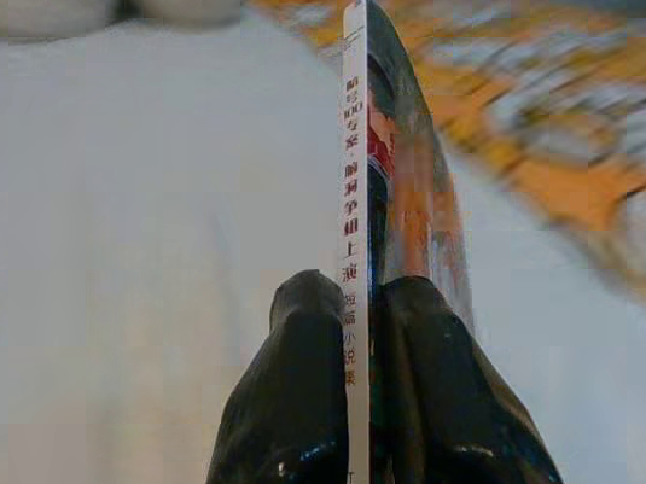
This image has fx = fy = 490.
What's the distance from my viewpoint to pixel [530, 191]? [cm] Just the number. 46.4
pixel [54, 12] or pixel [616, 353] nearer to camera pixel [616, 353]
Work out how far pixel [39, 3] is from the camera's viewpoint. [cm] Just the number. 83.3
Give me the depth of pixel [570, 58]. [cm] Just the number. 82.8
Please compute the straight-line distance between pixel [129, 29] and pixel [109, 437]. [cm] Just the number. 80.3
